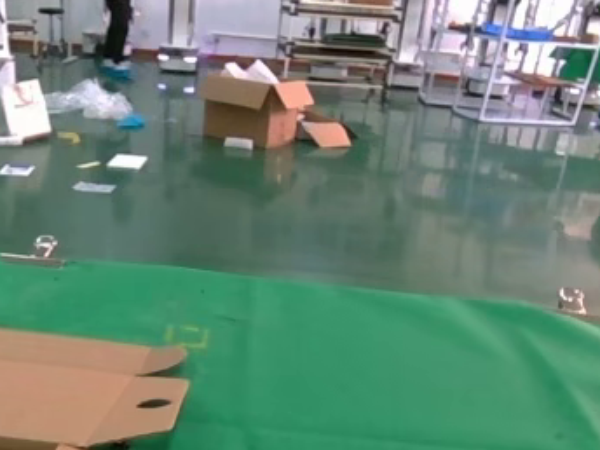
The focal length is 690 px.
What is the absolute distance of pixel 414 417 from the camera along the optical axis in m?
0.543

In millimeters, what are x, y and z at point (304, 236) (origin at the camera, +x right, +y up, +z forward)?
(12, -52, 2967)

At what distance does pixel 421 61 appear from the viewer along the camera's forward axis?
5.690 m

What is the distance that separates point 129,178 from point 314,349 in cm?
293.1

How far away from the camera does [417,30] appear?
5.558m

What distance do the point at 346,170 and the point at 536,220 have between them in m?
1.019

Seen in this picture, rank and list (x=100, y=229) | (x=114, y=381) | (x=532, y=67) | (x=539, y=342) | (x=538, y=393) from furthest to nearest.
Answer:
(x=532, y=67) > (x=100, y=229) > (x=539, y=342) > (x=538, y=393) > (x=114, y=381)

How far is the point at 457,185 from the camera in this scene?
380.3 cm

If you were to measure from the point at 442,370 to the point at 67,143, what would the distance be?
351.5cm

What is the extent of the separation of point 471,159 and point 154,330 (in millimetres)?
3850

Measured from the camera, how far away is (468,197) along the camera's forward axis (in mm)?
3642

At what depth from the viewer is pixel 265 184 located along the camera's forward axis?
354.1cm

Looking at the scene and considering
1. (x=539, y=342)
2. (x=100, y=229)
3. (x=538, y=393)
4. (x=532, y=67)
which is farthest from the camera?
(x=532, y=67)

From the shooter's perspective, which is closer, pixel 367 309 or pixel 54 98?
pixel 367 309

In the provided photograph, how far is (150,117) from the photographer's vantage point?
445.1 centimetres

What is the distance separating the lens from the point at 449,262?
2.884 m

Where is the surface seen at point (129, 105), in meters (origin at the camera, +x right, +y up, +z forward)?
(-1.131, 0.791, 4.499)

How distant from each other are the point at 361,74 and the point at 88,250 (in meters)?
3.665

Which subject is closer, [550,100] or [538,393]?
[538,393]

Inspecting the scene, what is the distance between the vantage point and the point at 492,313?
731 millimetres

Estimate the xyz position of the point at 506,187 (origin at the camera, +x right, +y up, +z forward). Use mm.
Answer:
(1103, 195, 3889)

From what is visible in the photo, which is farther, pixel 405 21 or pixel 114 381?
pixel 405 21

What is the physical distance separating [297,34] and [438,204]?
2.659 meters
